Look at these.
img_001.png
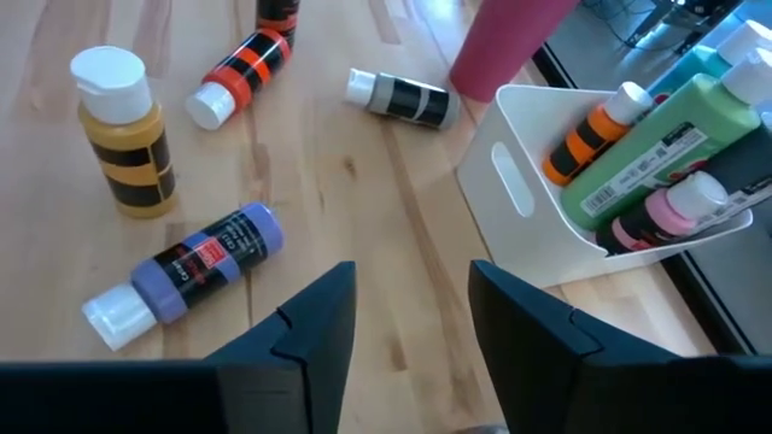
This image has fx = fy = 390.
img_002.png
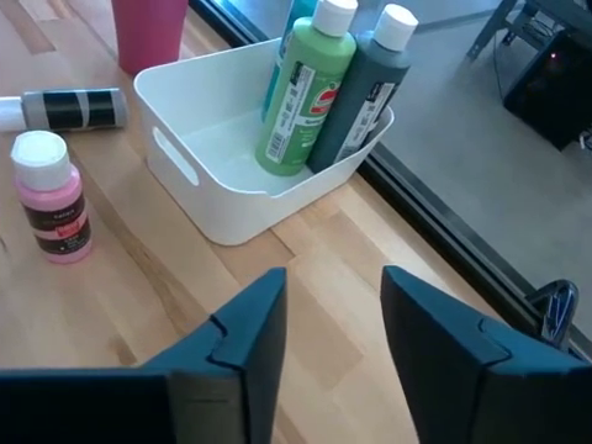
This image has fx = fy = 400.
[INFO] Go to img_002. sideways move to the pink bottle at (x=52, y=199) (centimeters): left 15.5
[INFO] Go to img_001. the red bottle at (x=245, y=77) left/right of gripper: left
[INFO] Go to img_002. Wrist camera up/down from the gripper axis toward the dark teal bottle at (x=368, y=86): up
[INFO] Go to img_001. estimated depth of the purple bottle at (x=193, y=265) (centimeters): 19.8
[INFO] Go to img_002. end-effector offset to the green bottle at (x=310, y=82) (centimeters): left 0.7 / up 4.5 / forward 22.6
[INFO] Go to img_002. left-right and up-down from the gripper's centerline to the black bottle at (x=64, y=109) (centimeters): left 20.7 / up 2.5
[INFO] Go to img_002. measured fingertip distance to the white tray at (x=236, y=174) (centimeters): 27.9
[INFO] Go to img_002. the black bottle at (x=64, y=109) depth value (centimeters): 32.5
